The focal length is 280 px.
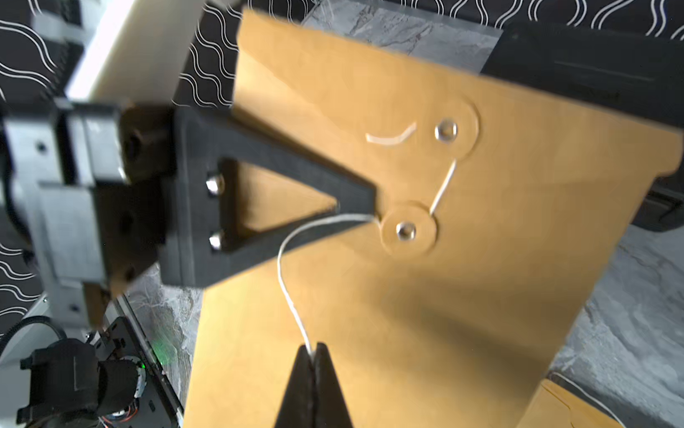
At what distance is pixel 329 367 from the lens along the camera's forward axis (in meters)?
0.08

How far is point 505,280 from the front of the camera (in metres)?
0.13

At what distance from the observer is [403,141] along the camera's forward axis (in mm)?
114

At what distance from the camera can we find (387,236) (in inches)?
4.90

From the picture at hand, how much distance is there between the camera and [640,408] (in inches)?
11.66

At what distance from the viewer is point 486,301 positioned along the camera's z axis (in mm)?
132

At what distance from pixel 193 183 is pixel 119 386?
0.43 m

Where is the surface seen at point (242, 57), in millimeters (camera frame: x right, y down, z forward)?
(-40, -58, 104)

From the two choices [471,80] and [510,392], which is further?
[510,392]

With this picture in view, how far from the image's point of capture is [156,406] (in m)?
0.38

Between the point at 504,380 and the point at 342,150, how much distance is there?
4.89 inches

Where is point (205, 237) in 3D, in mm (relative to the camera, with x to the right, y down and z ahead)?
(-55, 9, 107)

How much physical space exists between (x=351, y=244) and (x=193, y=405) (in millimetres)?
126

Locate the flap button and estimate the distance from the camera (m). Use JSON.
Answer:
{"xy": [446, 130], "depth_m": 0.113}

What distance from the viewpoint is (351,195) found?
0.380 ft

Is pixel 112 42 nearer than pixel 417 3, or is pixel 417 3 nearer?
pixel 112 42

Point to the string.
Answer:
[291,305]

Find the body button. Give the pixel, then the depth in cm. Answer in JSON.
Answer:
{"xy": [405, 230], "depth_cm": 12.6}

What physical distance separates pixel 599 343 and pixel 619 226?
0.27m

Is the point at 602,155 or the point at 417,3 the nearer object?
the point at 602,155
